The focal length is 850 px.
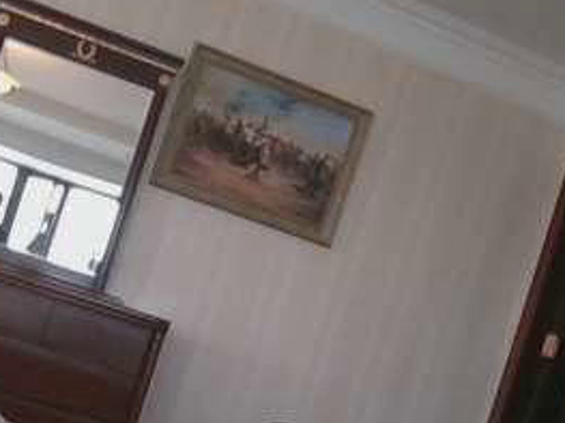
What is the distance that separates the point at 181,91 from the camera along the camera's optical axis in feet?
11.514

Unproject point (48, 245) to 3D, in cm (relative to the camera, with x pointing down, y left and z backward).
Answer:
(13.6, 91.5, -330.0)

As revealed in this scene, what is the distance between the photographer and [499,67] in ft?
12.826

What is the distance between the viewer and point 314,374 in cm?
357.0

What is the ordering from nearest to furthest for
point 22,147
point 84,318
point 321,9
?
point 84,318 → point 22,147 → point 321,9

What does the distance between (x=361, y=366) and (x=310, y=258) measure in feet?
1.690

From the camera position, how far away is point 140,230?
3431mm

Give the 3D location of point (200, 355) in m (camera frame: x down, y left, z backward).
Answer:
(0.594, 0.337, -3.453)

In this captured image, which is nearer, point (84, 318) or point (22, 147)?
point (84, 318)

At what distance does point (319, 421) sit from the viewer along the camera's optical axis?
11.665 feet

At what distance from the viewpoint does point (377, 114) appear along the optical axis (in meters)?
3.741

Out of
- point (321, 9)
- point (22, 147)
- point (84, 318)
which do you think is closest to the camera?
point (84, 318)

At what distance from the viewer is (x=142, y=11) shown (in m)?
3.509

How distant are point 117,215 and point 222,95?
65.8 centimetres

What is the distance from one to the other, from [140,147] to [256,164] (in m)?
0.483

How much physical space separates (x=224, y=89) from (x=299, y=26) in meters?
0.424

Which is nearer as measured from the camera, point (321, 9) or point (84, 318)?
point (84, 318)

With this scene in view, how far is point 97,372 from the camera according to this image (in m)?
2.860

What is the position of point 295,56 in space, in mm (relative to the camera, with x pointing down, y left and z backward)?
(-630, -49, -3663)

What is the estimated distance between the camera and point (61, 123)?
3349mm

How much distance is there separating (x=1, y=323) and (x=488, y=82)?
2340mm

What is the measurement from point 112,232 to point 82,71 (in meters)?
0.633
